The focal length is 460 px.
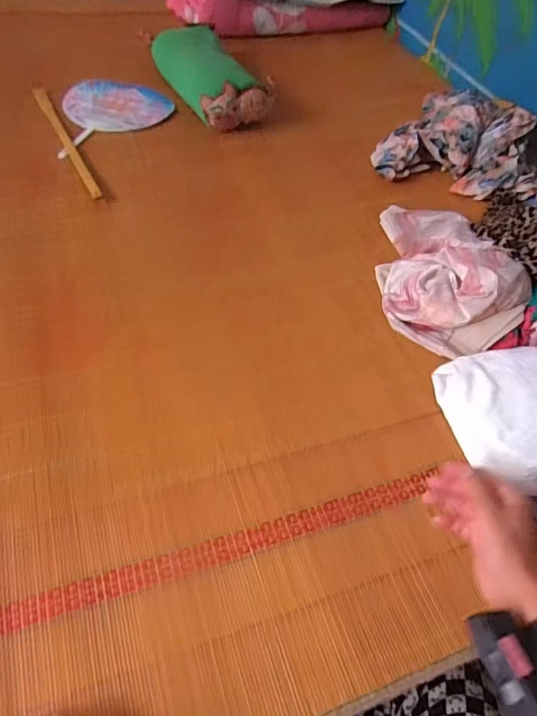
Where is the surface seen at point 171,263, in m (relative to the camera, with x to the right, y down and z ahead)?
(-0.151, -0.147, 0.720)

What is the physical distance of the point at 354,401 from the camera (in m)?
0.606

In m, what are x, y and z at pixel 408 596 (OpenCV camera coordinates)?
(0.144, 0.246, 0.479)

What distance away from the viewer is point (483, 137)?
36.42 inches

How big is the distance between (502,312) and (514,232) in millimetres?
149

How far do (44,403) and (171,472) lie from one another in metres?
0.184

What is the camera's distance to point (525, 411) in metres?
0.556

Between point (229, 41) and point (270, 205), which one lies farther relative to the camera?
point (229, 41)

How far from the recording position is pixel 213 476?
0.534m

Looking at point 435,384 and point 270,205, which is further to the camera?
point 270,205

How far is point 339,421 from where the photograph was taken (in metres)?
0.587

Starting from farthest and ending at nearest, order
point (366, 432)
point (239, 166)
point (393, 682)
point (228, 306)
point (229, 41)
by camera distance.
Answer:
1. point (229, 41)
2. point (239, 166)
3. point (228, 306)
4. point (366, 432)
5. point (393, 682)

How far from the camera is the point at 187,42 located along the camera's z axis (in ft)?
3.639

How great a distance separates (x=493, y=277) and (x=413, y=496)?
0.325 m

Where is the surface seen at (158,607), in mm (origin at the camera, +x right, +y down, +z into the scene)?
(-108, 244, 455)

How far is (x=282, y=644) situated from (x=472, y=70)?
50.81 inches

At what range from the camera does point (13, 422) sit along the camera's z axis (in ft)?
1.824

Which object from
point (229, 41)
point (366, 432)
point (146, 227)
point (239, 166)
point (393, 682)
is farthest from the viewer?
point (229, 41)

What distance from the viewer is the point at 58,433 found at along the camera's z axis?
0.552m

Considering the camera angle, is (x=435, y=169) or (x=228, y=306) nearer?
(x=228, y=306)

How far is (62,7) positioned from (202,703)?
167.6cm

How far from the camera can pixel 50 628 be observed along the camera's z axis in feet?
1.429

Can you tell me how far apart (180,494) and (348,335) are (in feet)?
1.041
